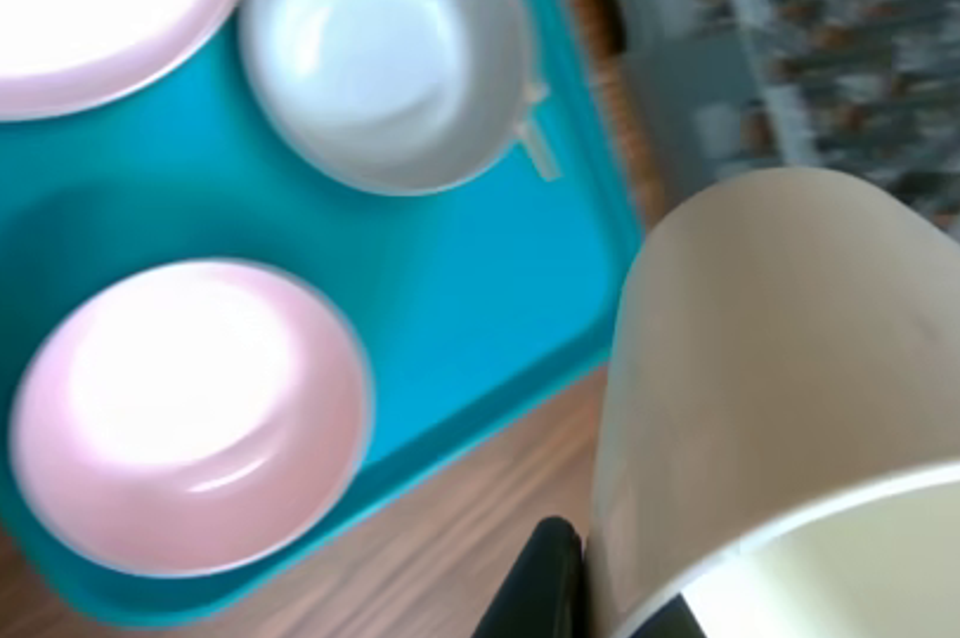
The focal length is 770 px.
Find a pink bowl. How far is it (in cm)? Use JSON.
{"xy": [192, 412], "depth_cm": 31.6}
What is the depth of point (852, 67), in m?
0.488
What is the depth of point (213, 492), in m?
0.320
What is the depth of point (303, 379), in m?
0.333
